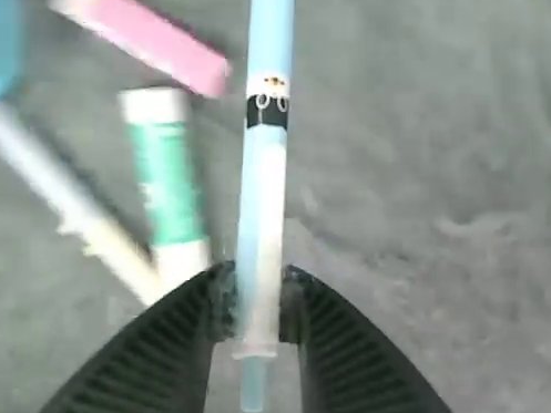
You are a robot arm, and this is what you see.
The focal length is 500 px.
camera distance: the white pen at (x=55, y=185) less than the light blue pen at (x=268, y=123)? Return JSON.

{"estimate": false}

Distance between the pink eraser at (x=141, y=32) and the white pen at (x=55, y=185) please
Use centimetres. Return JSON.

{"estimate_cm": 7.0}

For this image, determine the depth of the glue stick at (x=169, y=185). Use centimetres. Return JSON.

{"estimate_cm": 19.7}

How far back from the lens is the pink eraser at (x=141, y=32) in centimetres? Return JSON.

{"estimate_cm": 18.9}

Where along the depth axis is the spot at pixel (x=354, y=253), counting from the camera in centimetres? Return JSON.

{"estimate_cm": 21.9}

